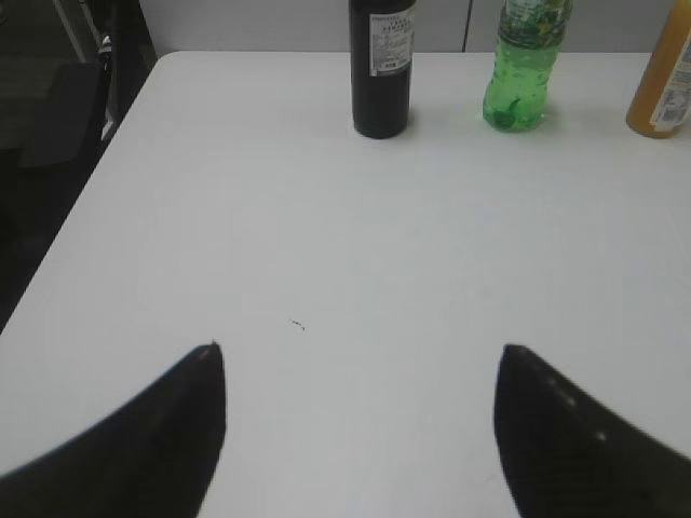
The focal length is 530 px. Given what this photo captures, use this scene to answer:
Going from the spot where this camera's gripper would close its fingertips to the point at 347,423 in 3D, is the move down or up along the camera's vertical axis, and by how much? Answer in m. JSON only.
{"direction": "down", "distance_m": 0.085}

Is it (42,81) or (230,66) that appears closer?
(230,66)

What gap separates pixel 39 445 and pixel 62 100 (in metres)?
0.482

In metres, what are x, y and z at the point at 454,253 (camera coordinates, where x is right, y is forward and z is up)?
(0.088, 0.442, -0.008)

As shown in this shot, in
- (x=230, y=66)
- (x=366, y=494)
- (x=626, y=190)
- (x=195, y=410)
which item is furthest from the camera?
(x=230, y=66)

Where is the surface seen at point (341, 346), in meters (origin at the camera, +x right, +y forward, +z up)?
(-0.005, 0.384, -0.076)

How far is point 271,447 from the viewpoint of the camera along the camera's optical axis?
337mm

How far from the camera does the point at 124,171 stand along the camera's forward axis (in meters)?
0.511

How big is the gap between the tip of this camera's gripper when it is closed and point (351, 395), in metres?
0.250

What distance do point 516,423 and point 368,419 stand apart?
10.12 inches

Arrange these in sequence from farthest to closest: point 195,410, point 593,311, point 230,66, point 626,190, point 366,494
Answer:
point 230,66
point 626,190
point 593,311
point 366,494
point 195,410

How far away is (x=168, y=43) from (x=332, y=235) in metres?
0.375

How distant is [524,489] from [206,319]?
329 mm

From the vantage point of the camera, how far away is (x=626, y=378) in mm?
362

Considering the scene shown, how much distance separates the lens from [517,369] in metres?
0.104

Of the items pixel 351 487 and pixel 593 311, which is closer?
pixel 351 487

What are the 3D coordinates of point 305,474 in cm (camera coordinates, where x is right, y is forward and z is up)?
(-2.7, 32.6, -14.2)

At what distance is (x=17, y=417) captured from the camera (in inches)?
13.74

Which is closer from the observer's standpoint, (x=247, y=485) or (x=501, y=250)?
(x=247, y=485)

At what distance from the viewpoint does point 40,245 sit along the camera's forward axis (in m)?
0.579

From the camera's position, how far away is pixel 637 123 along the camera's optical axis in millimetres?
530

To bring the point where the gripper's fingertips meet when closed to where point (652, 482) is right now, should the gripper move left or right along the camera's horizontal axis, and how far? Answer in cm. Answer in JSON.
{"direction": "right", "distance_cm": 3.6}

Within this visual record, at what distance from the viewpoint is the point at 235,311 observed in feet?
1.330

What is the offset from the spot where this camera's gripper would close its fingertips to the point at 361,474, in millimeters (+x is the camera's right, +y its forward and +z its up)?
(5, 206, -109)

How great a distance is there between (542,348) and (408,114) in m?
0.298

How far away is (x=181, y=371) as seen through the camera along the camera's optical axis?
103 millimetres

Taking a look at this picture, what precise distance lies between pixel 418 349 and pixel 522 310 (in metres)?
0.087
